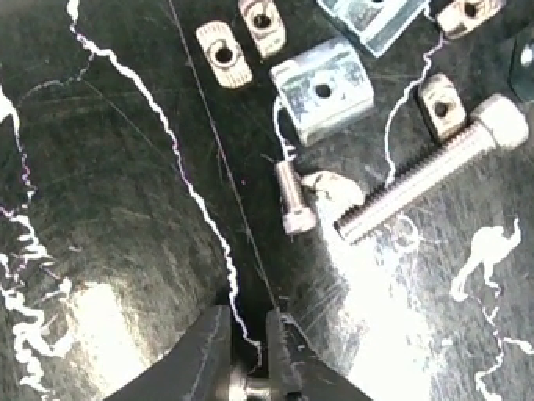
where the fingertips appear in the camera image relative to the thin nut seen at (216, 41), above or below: below
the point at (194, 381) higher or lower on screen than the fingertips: lower
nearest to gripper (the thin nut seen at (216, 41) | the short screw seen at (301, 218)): the short screw
